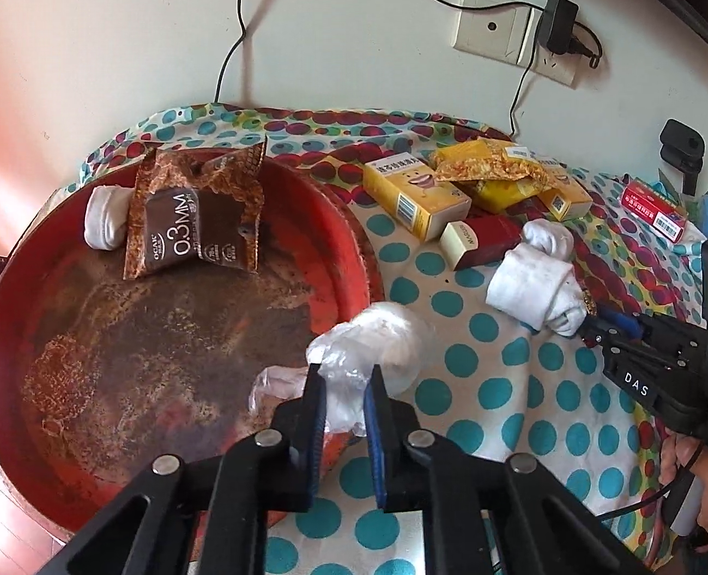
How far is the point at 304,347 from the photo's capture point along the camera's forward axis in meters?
0.211

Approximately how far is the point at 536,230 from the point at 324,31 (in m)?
0.329

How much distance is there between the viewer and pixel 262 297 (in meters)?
0.231

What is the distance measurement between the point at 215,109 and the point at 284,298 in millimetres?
316

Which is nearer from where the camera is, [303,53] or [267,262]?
[267,262]

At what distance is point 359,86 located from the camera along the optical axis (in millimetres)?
376

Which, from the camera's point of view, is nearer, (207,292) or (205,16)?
(207,292)

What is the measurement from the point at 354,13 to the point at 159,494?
44.0cm

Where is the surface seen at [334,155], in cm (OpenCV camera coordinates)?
(-1.9, -13.7, 32.7)

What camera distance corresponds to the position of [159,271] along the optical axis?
235 mm

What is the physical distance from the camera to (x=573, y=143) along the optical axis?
15.23 inches

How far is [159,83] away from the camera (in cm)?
36.3

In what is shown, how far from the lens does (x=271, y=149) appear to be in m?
0.343

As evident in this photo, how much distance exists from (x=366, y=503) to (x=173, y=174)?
25.2 cm

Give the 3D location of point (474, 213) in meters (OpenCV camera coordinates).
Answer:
(0.117, -0.071, 0.304)

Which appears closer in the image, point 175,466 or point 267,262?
point 175,466

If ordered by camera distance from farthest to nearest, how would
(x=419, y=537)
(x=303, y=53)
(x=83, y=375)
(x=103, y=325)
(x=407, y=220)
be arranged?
(x=303, y=53) → (x=407, y=220) → (x=103, y=325) → (x=83, y=375) → (x=419, y=537)

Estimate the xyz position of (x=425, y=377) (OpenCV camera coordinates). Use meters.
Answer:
(0.046, 0.058, 0.207)

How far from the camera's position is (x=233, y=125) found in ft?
1.216

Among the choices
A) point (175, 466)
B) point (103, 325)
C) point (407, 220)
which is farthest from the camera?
point (407, 220)

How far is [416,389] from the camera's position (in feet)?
0.660

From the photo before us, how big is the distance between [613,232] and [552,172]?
0.113 m

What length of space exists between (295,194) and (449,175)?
0.413 feet
